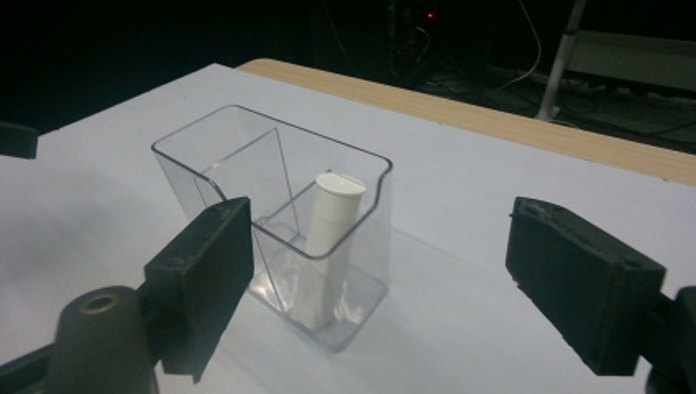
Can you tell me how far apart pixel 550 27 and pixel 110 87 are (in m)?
1.492

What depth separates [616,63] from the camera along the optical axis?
1252mm

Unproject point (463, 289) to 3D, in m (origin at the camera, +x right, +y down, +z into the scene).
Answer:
(0.075, 0.060, 0.230)

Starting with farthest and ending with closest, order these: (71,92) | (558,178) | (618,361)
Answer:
(71,92) > (558,178) > (618,361)

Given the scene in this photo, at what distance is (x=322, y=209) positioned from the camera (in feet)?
0.622

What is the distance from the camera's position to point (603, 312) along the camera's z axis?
0.065 meters

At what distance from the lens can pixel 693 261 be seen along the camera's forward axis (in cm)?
23.2

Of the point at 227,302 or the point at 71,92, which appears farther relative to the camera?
the point at 71,92

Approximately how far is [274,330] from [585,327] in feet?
0.603

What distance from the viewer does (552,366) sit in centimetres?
19.0

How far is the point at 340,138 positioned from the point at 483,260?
198 millimetres

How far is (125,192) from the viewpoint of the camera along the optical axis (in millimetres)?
335

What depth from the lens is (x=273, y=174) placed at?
0.223 m

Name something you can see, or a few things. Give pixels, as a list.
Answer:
- cylinder (329, 238)
- bin (279, 204)

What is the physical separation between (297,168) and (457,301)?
0.129m

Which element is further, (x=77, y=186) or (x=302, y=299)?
(x=77, y=186)

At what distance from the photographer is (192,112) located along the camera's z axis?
454 millimetres

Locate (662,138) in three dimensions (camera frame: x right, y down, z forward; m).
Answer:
(1.137, -0.208, 1.278)
